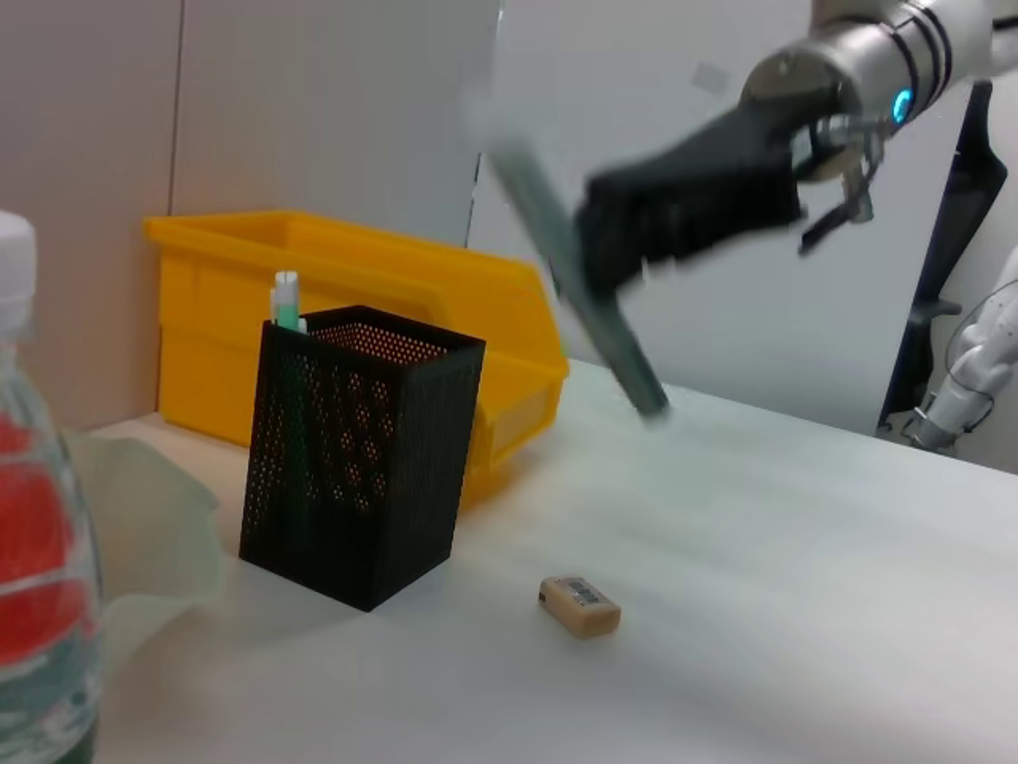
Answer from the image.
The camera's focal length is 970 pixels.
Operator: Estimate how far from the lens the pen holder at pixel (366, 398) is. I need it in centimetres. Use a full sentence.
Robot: Relative to the camera, the pen holder at pixel (366, 398) sits at a depth of 38.7 centimetres.
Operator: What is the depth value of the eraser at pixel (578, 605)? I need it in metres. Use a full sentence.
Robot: Relative to the camera, the eraser at pixel (578, 605) sits at a depth of 0.412 metres.
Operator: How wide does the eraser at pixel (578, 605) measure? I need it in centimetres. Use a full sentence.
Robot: The real-world width of the eraser at pixel (578, 605) is close to 2.1 centimetres.
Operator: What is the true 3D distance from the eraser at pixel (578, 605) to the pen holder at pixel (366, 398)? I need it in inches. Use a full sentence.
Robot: Measured point to point, the eraser at pixel (578, 605) and the pen holder at pixel (366, 398) are 5.0 inches apart.
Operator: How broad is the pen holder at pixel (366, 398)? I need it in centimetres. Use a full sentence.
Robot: In reality, the pen holder at pixel (366, 398) is 9.6 centimetres wide.
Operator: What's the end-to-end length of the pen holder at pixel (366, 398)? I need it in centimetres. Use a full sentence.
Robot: The estimate for the length of the pen holder at pixel (366, 398) is 13.5 centimetres.
